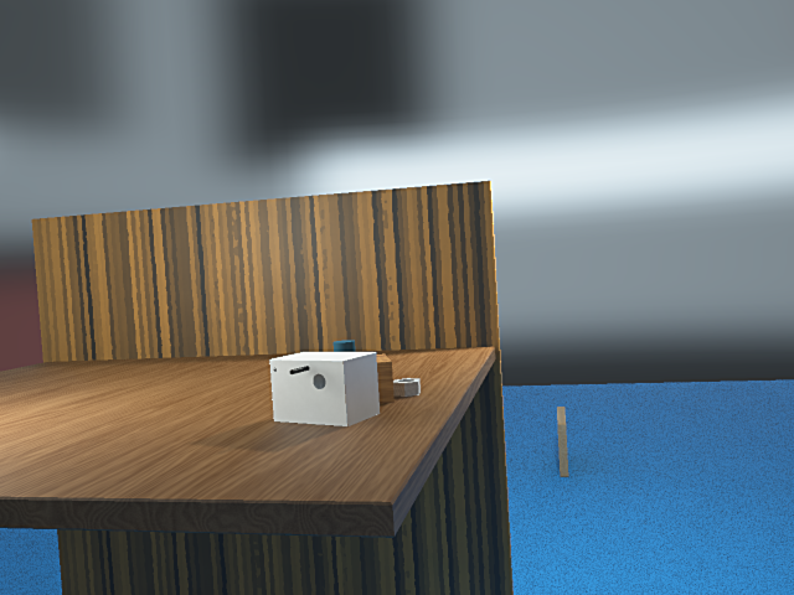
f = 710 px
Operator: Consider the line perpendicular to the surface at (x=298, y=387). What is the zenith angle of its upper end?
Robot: approximately 90 deg
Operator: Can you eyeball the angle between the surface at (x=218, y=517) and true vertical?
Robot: approximately 0 deg
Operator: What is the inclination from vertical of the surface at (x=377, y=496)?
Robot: approximately 89 deg
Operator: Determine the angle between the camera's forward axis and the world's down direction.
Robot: approximately 88 deg
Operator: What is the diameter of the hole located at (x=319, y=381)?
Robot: approximately 2 centimeters
